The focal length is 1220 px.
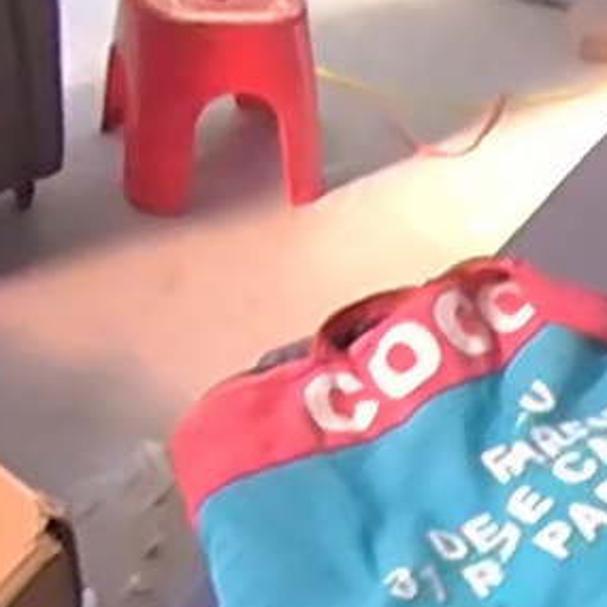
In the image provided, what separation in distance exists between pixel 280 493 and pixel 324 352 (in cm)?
8.7

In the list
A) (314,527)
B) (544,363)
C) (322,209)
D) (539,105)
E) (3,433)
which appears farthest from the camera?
(539,105)

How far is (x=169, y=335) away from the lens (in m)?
1.525

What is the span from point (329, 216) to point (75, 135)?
1.421ft

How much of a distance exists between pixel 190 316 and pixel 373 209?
305mm

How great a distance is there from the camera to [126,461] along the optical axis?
124.2cm

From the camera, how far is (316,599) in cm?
47.2

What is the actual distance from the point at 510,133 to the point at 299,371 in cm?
133.4

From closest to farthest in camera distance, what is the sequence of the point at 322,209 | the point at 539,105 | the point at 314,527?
the point at 314,527 → the point at 322,209 → the point at 539,105

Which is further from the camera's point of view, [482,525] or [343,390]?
[343,390]

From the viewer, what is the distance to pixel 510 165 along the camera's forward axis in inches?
67.99

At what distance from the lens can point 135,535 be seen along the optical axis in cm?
125.1

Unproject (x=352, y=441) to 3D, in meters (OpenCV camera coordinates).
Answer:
(0.022, 0.061, 0.534)

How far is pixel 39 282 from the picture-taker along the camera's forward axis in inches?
58.98

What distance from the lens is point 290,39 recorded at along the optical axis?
5.493 feet

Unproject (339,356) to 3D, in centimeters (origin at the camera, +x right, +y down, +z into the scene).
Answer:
(1.7, 2.5, 56.5)

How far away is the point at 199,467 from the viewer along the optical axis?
1.622 ft

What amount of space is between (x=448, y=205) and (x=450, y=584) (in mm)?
1254

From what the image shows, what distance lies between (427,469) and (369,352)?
0.070 metres

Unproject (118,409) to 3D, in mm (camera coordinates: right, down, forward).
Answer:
(-224, 130, 1509)

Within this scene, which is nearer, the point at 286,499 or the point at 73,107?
the point at 286,499

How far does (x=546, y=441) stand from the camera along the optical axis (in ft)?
1.618

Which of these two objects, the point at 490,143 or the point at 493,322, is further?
the point at 490,143
